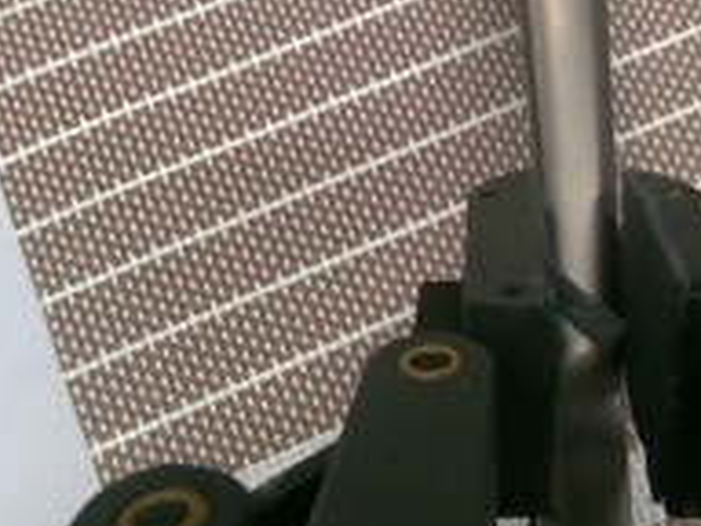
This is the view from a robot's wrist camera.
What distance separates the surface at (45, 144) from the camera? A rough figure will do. 147 mm
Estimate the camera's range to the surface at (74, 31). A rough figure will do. 150 mm
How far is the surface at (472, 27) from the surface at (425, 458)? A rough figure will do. 96 mm
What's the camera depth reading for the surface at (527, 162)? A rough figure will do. 131 mm
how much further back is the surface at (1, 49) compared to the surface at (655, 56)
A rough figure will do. 22 mm
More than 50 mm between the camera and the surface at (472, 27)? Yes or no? yes
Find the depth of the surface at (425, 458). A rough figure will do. 61 mm
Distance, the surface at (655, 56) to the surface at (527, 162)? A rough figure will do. 30 mm
